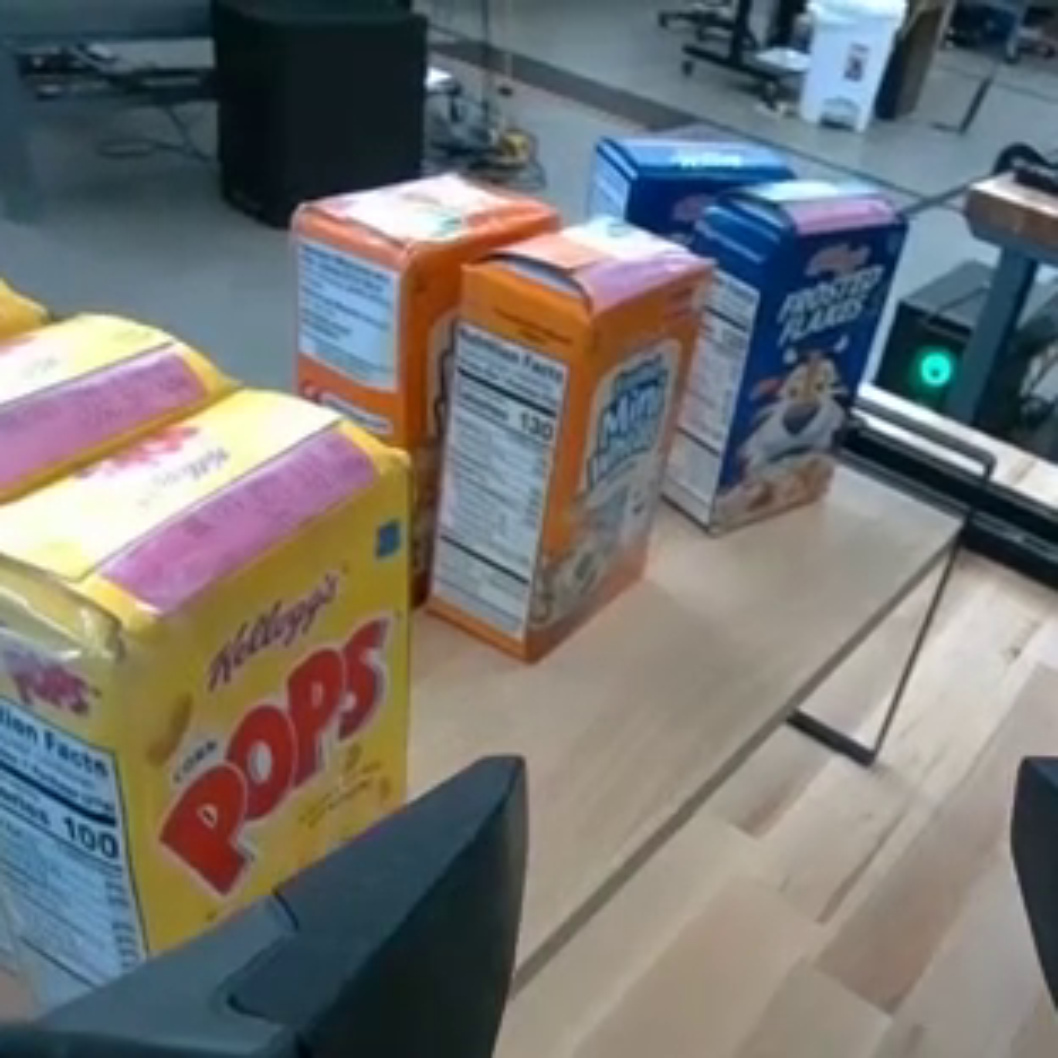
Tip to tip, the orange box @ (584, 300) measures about 13.4 centimeters.
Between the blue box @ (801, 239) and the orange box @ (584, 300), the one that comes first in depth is the orange box.
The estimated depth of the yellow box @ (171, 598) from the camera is 16.5 centimeters.
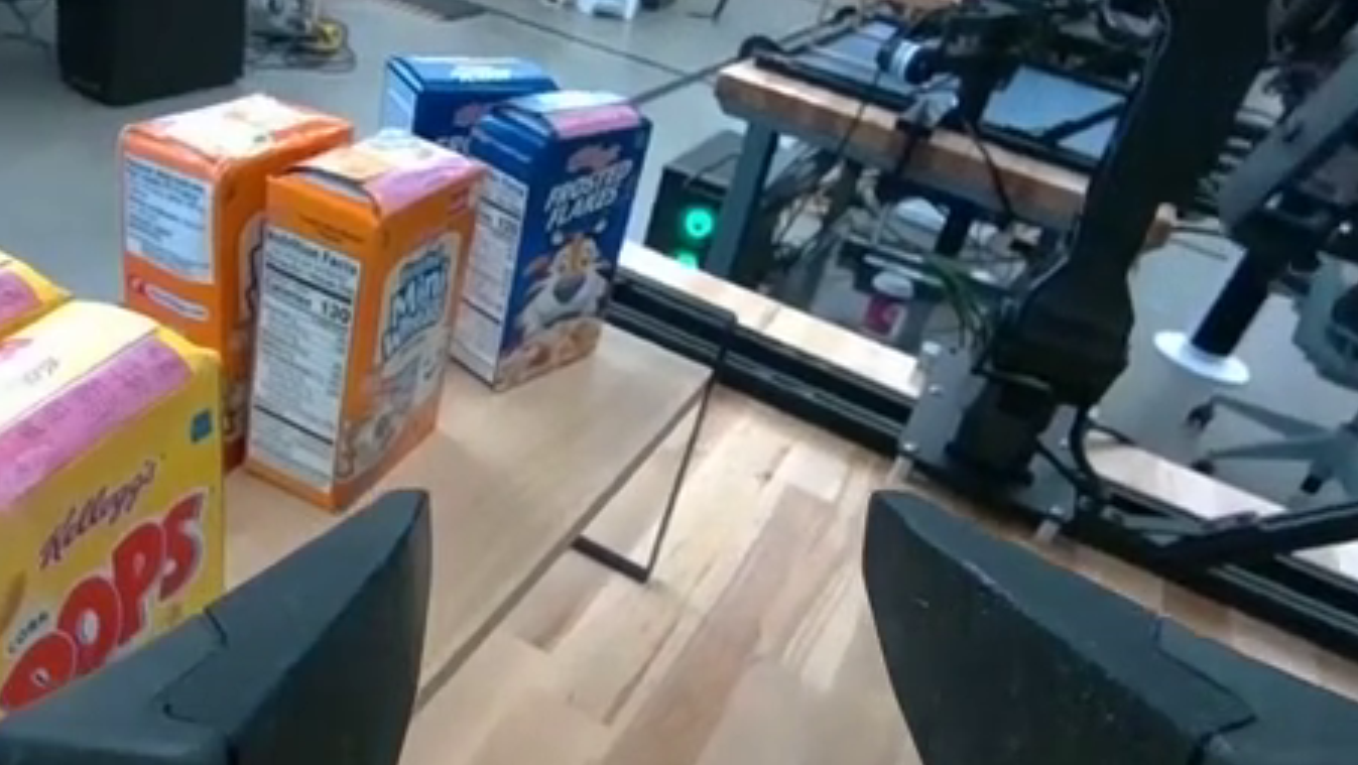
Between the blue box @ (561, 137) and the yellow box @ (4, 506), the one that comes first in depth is the yellow box.
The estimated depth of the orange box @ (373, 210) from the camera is 29.8 centimeters.
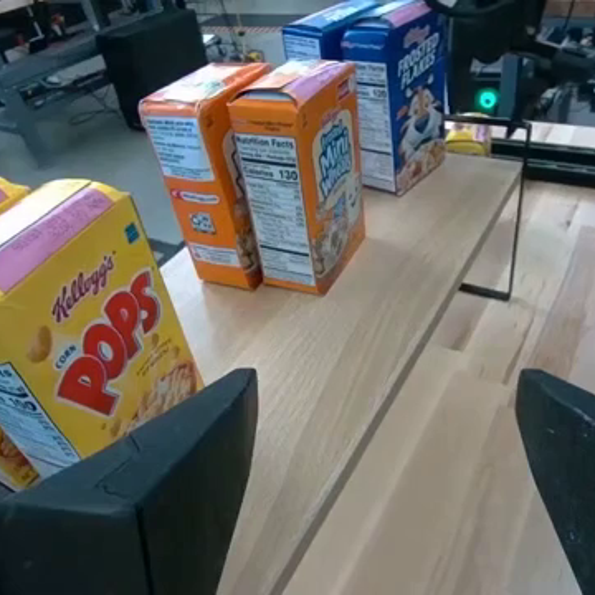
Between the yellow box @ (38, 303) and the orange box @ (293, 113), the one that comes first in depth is the yellow box.
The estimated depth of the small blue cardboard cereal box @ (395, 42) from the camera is 34.2 centimeters.
